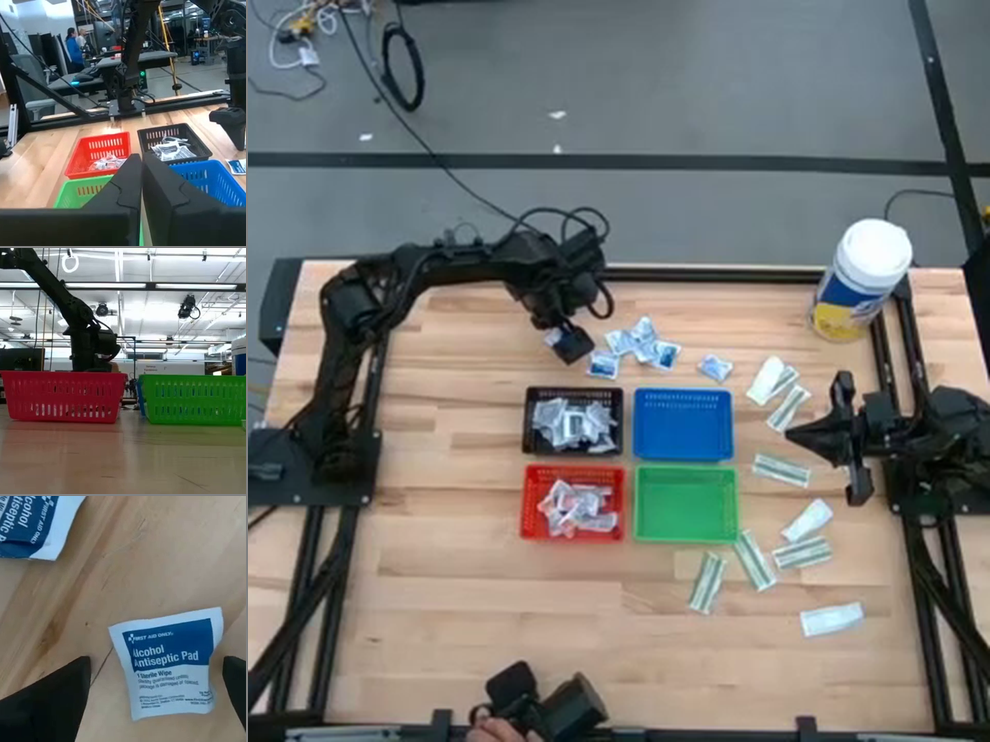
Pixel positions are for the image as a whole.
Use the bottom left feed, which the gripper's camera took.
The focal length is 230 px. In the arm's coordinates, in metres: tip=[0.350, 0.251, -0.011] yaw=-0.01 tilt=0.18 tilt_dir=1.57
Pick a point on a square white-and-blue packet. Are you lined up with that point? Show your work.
Square white-and-blue packet: pixel (170, 663)
Spot straight below the gripper: (160, 668)
Offset right in the image ≈ 0.004 m
Offset up in the image ≈ 0.004 m
Image right, in the arm's axes = (cos(yaw), sin(yaw)) = (cos(-0.01), sin(-0.01)) = (1.000, -0.010)
Image up, in the arm's axes = (-sin(yaw), cos(yaw)) = (0.010, 1.000)
Move = offset right · image right + offset up · image up = 0.004 · (1.000, -0.010) + 0.004 · (0.010, 1.000) = (0.004, 0.004) m
Target = tip + move = (0.350, 0.251) + (0.004, 0.004) = (0.354, 0.255) m
Distance to move = √(0.004² + 0.004²) = 0.006 m
Lined up (within 0.02 m)? 0.006 < 0.02, so yes
